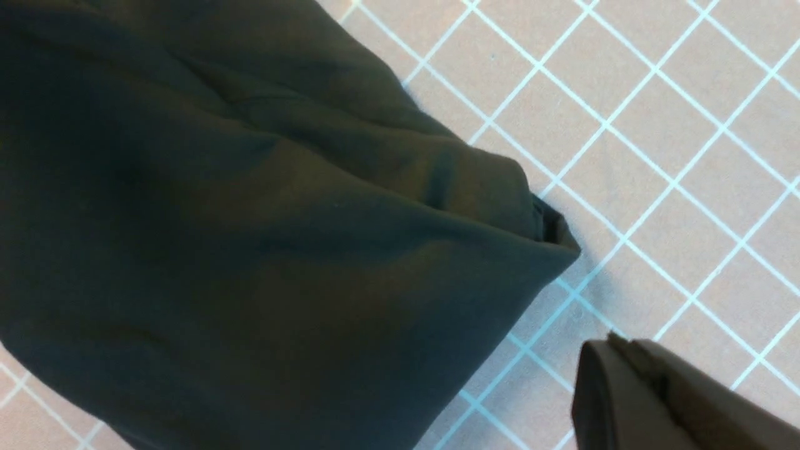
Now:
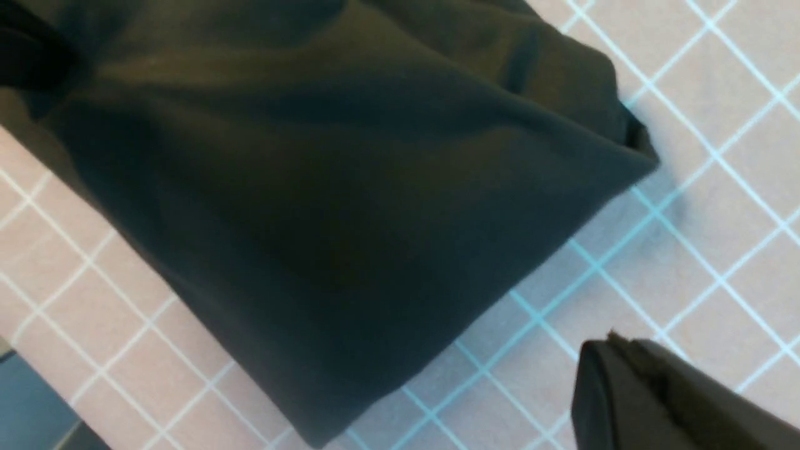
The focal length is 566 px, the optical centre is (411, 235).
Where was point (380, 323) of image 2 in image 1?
[322, 422]
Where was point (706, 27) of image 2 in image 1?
[603, 128]
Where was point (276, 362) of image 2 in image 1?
out of view
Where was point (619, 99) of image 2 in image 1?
[531, 194]
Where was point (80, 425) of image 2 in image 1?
out of view
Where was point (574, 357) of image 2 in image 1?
[514, 440]
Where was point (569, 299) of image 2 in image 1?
[504, 383]
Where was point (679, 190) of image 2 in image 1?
[593, 272]
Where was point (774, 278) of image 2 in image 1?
[690, 350]
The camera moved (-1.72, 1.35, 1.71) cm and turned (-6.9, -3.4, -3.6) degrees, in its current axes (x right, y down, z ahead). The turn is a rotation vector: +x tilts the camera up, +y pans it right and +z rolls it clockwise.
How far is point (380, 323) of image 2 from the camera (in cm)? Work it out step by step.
Match in image 1: (322, 422)
Lens distortion: small
Without the rotation = (322, 422) rotated by (6.9, 3.4, 3.6) degrees = (349, 343)
Shift in x = 349 - 380 = -31 px
Pixels from centre = 349 - 411 = -62 px
Depth = (focal length * move right - pixels from centre * move ahead) / shift = (566 * (-1.72) - (-62) * 1.71) / (-31) = (-973.52 - (-106.02)) / (-31) = -867.5 / (-31) = 28.0 cm
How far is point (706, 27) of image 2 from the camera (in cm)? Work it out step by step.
Match in image 1: (603, 128)
Lens distortion: small
Without the rotation = (603, 128) rotated by (6.9, 3.4, 3.6) degrees = (657, 66)
Shift in x = 657 - 706 = -49 px
Pixels from centre = 657 - 411 = 246 px
Depth = (focal length * move right - pixels from centre * move ahead) / shift = (566 * (-1.72) - 246 * 1.71) / (-49) = (-973.52 - 420.66) / (-49) = -1394.18 / (-49) = 28.5 cm
